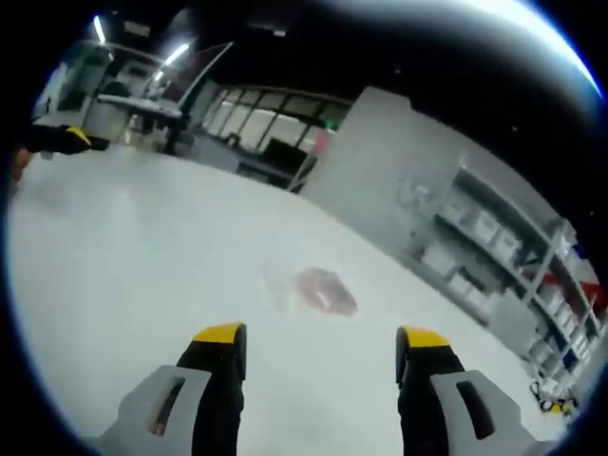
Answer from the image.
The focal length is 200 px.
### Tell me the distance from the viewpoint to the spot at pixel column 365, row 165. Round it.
Roughly 251 cm from the viewpoint.

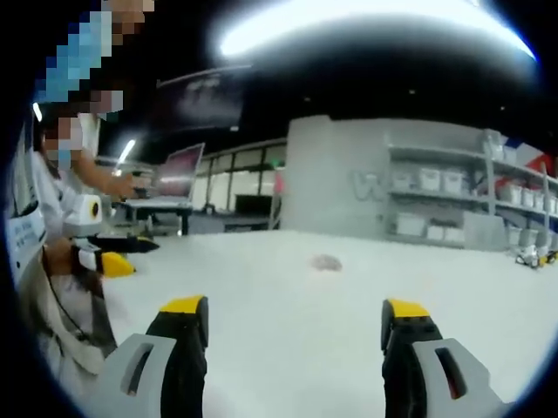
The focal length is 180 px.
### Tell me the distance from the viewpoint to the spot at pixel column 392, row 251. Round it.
Roughly 74 cm from the viewpoint.

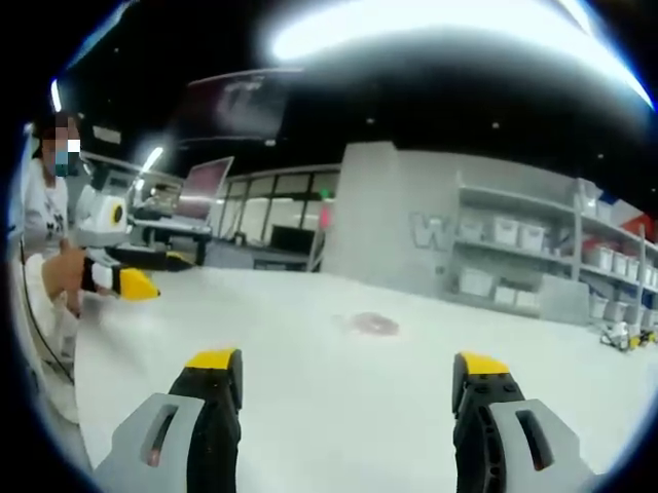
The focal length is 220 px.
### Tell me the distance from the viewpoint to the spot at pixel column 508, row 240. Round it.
Roughly 168 cm from the viewpoint.

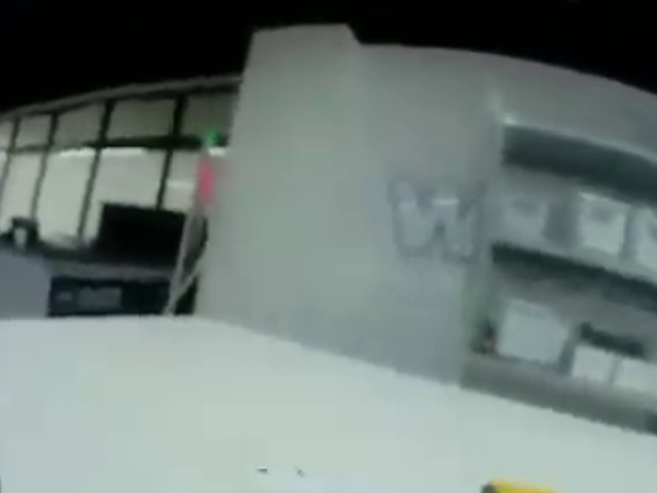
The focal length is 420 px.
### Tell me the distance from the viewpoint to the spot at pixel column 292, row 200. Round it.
Roughly 262 cm from the viewpoint.

